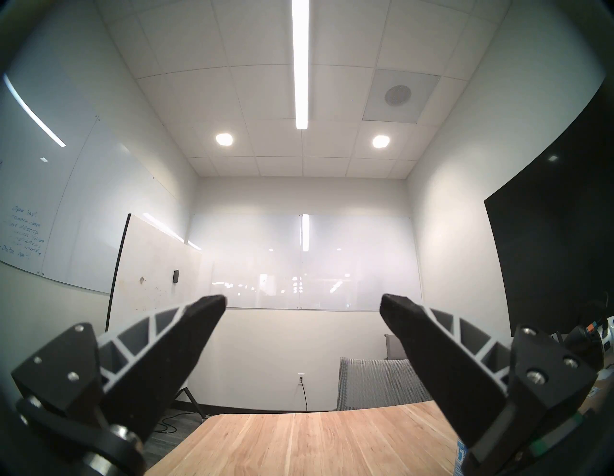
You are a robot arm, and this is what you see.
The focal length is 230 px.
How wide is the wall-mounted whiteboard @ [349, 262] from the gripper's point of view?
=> 149.2 centimetres.
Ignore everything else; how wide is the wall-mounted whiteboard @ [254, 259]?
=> 116.4 centimetres.
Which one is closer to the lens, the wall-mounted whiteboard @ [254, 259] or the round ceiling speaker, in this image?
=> The round ceiling speaker.
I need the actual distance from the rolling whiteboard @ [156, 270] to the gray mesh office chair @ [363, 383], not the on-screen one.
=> 185.5 centimetres.
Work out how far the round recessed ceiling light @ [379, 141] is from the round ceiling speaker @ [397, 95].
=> 64.7 centimetres.
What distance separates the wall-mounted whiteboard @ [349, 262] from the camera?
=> 295.2 centimetres.
